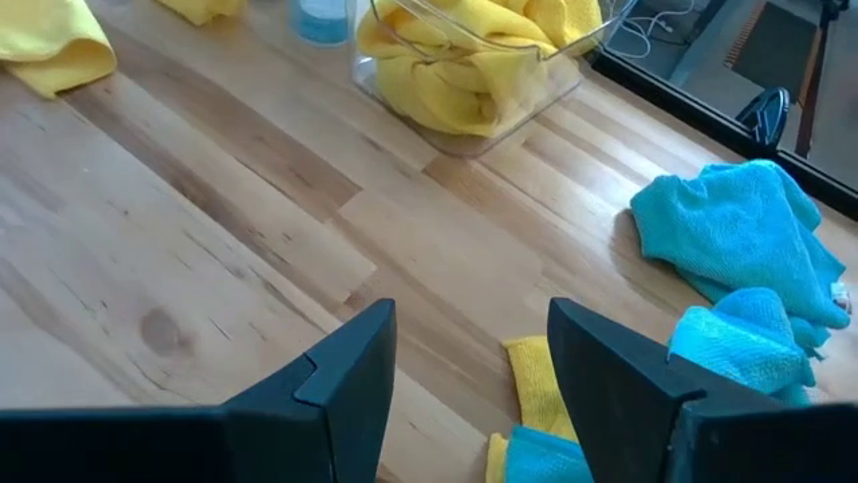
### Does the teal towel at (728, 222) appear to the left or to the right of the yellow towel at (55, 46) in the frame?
right

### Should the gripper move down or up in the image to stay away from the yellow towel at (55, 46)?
down

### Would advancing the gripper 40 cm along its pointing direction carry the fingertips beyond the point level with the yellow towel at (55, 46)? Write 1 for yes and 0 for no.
1

